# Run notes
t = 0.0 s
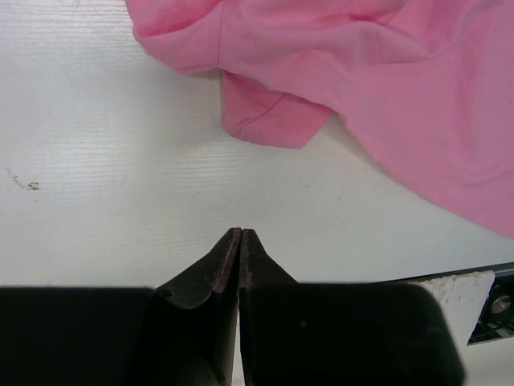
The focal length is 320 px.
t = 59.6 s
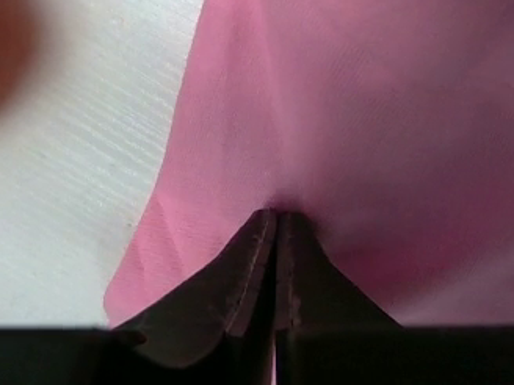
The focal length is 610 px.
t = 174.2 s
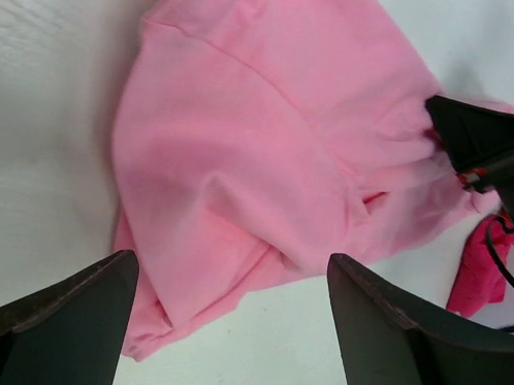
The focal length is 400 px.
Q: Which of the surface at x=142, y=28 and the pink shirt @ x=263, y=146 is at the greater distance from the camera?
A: the pink shirt @ x=263, y=146
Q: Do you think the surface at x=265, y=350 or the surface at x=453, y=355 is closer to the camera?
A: the surface at x=453, y=355
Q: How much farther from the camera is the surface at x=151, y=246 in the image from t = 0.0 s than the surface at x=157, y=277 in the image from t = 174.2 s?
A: 5.9 centimetres
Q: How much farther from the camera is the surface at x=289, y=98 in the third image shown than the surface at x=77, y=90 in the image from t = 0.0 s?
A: 4.1 centimetres
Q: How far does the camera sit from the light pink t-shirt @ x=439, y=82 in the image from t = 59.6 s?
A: 10.9 centimetres
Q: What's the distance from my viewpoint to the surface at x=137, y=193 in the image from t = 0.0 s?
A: 24.6 centimetres
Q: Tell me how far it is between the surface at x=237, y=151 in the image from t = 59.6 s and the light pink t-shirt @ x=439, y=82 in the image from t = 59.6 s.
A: 4.7 centimetres
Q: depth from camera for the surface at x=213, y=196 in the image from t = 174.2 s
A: 22.6 centimetres
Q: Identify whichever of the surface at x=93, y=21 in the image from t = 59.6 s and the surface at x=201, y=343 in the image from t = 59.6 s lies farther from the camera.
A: the surface at x=93, y=21 in the image from t = 59.6 s
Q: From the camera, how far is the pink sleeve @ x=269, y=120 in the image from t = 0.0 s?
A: 24.0 centimetres
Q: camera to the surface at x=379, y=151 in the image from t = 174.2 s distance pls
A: 32.4 centimetres
